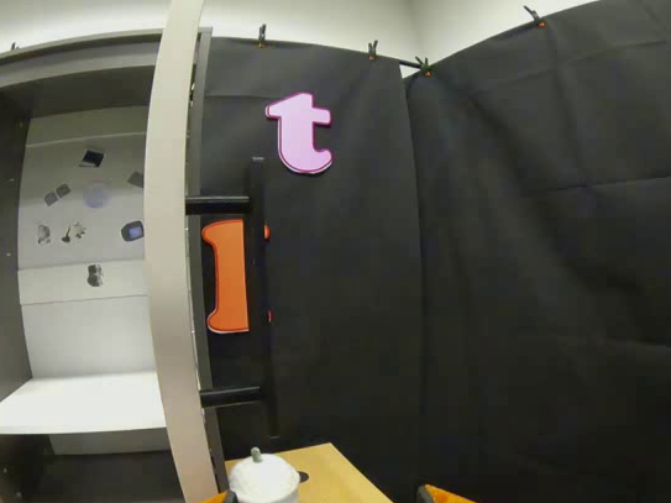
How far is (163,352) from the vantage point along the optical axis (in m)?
0.116

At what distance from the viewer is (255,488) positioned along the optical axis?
0.490 meters

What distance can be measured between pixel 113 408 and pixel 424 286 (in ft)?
2.873

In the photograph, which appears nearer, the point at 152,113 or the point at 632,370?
the point at 152,113

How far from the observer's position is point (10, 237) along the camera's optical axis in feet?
1.654

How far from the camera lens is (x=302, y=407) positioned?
888 millimetres

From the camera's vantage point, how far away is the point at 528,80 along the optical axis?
0.844 m

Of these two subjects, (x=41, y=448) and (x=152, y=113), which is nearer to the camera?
(x=152, y=113)

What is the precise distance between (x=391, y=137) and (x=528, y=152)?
0.384 m

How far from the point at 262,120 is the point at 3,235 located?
2.113 feet

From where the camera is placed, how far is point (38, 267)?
0.553m

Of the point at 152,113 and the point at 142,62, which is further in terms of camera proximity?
the point at 142,62

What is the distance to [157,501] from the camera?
436mm

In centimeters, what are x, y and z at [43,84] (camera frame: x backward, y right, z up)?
(-41.9, -42.1, 31.0)

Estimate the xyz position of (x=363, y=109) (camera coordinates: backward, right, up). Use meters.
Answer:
(-1.052, 0.081, 0.461)

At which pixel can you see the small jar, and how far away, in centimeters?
(266, 490), 49.3 centimeters

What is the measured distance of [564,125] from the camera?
0.776m

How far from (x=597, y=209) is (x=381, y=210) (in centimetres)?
54.3
